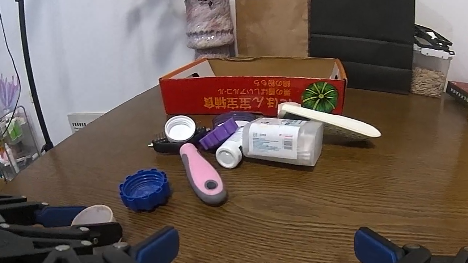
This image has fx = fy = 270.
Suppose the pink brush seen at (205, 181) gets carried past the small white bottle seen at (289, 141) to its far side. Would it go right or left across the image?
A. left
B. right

B

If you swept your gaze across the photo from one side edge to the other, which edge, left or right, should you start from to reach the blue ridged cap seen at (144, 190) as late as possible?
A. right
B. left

A

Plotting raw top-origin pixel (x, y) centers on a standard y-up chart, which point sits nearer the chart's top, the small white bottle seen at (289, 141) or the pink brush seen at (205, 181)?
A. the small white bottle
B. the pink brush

B

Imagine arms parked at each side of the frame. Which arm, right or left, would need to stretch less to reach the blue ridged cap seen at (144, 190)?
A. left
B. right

A

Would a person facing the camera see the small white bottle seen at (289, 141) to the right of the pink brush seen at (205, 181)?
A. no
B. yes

A

